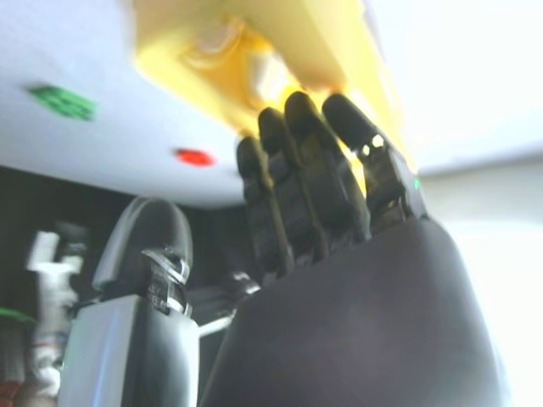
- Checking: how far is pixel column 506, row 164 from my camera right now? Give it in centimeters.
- 35.7 centimeters
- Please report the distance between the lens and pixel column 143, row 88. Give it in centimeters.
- 23.1 centimeters
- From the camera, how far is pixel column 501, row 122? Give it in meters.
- 0.276 meters
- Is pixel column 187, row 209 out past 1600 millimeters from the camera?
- nope
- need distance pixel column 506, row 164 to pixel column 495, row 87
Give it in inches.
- 7.1 inches
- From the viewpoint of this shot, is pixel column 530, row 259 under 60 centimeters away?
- yep
